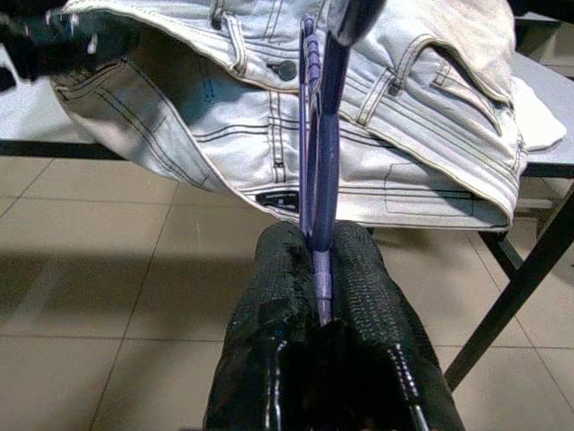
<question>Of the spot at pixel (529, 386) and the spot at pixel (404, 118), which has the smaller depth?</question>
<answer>spot at pixel (404, 118)</answer>
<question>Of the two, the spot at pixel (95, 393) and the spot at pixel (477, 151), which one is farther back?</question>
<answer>spot at pixel (95, 393)</answer>
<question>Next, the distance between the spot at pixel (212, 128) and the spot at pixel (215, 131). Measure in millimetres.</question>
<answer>4</answer>
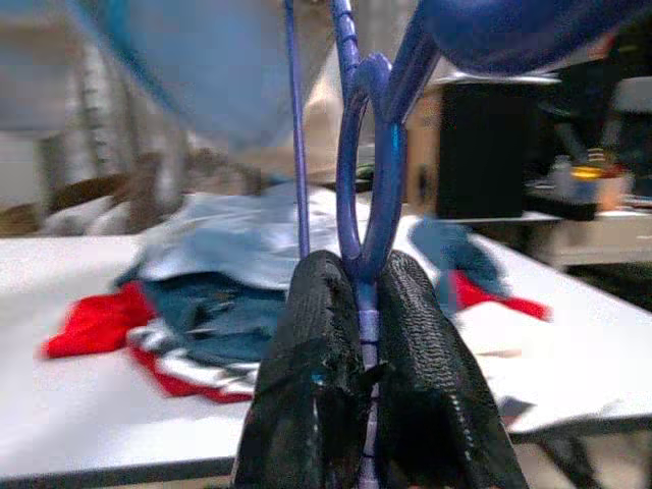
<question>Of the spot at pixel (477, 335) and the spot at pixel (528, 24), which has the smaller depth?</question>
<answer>spot at pixel (528, 24)</answer>
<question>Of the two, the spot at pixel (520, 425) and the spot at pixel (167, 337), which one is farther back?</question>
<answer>spot at pixel (167, 337)</answer>
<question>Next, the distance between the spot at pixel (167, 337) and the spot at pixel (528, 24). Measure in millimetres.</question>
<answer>376</answer>
